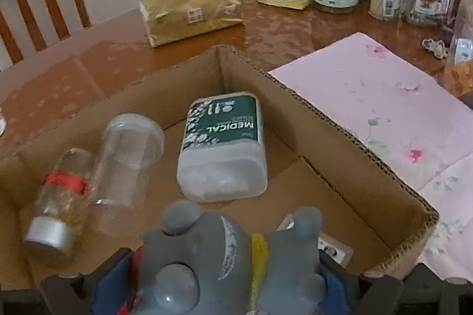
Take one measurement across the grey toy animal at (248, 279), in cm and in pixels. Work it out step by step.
Actual span ≈ 6.2 cm
Edges: (138, 274), (325, 284)
Span in pixels = √((325 − 138)² + (284 − 274)²) = 187 px
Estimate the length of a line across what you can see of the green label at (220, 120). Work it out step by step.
Actual span ≈ 5.6 cm
Edges: (186, 125), (256, 116)
Span in pixels = √((256 − 186)² + (125 − 116)²) = 71 px
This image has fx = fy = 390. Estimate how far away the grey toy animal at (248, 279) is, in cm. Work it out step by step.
Depth = focal length × actual span / span in pixels = 390 × 6.2 / 187 = 12.9 cm
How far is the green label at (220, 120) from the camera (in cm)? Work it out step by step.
Depth = focal length × actual span / span in pixels = 390 × 5.6 / 71 = 30.8 cm
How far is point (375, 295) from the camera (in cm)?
8.6
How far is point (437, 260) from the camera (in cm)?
25.5
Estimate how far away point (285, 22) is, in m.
0.505
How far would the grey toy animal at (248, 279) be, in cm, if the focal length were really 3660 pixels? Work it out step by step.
Depth = focal length × actual span / span in pixels = 3660 × 6.2 / 187 = 121.3 cm
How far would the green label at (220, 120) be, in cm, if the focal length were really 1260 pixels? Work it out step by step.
Depth = focal length × actual span / span in pixels = 1260 × 5.6 / 71 = 99.4 cm
